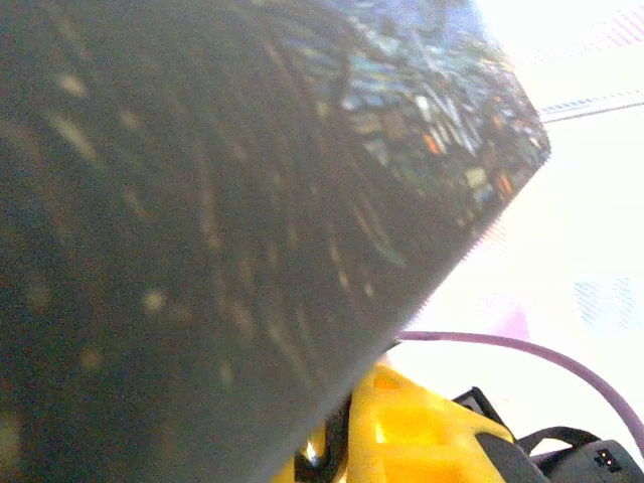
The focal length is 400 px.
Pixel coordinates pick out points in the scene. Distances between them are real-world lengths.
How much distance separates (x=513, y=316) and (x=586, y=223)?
0.21m

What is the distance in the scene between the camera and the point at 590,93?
26.41 inches

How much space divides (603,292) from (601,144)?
0.27 meters

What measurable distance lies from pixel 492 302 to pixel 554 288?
10.7 centimetres

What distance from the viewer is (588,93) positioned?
2.198 ft

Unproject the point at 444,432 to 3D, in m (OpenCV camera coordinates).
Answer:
(0.022, 0.032, 0.067)

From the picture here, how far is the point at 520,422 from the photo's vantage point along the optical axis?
660 mm

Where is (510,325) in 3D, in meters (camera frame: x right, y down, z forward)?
(0.341, 0.145, 0.689)

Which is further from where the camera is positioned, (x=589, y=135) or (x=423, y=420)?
(x=589, y=135)

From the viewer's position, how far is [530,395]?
26.17 inches

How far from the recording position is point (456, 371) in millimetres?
700

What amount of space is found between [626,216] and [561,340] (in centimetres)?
24.7

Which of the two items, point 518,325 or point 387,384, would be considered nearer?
point 387,384

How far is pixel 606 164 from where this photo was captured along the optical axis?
0.71 meters

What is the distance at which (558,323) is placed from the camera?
2.206 ft

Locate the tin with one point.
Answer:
(202, 201)

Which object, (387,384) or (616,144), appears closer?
(387,384)

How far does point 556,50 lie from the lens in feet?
1.85
